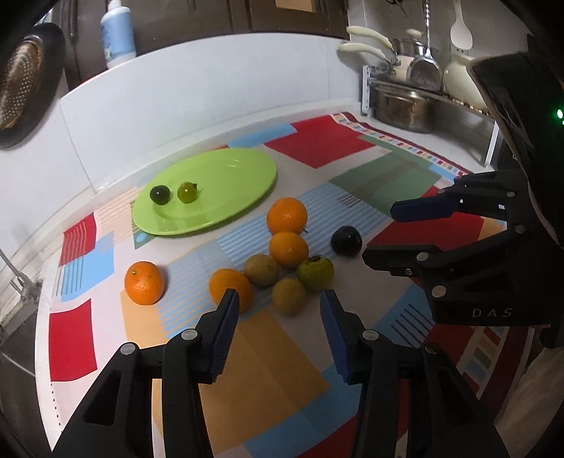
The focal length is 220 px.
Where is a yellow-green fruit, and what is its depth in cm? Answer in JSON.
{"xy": [261, 269], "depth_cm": 16.0}
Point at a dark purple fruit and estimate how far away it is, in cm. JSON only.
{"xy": [345, 240], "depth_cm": 17.4}
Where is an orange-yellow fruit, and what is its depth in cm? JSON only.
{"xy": [226, 279], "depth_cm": 15.1}
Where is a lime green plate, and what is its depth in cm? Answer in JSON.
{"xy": [232, 178], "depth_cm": 29.6}
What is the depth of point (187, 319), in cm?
15.7
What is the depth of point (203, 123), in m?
0.344
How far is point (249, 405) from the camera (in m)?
0.108
